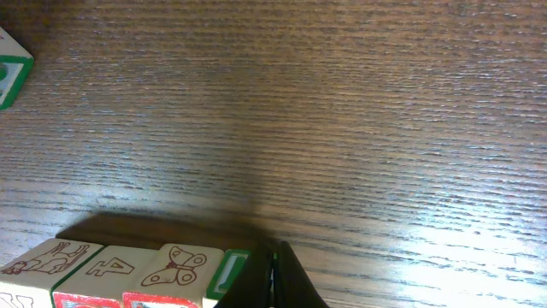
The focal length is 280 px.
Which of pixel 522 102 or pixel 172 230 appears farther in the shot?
pixel 172 230

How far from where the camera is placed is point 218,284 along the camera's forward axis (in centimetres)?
10.3

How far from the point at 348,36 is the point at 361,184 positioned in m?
0.054

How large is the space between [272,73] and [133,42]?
2.19 inches

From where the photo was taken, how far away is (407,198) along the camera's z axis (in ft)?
0.347

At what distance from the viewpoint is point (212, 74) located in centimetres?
10.5

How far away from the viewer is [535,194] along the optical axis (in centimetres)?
9.8

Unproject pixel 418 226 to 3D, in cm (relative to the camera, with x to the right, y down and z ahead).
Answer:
(5.8, 2.9, 10.8)

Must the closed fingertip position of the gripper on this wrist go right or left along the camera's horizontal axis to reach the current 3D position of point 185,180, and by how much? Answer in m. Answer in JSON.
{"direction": "left", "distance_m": 0.037}

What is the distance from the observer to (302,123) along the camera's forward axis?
10.5 cm

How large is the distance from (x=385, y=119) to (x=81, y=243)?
146 millimetres

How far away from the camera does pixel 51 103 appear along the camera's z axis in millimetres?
119

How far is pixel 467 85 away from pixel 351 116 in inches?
1.53

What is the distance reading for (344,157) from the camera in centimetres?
10.6

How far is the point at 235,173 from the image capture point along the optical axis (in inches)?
4.50

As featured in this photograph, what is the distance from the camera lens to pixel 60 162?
127 millimetres

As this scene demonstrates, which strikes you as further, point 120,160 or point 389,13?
point 120,160

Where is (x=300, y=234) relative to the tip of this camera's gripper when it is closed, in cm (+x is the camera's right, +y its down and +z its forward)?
(1.3, 0.0, 2.2)

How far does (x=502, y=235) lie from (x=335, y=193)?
0.211ft

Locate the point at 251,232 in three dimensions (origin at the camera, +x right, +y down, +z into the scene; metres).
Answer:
(-0.008, 0.034, 0.120)

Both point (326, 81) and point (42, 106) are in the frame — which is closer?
point (326, 81)

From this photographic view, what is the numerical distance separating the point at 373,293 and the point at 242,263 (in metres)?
0.059

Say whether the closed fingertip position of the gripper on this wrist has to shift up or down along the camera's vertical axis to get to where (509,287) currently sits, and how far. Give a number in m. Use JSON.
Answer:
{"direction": "down", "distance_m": 0.018}

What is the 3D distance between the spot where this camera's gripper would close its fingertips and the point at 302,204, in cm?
2.7

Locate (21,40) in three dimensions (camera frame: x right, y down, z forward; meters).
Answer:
(-0.102, -0.046, 0.113)
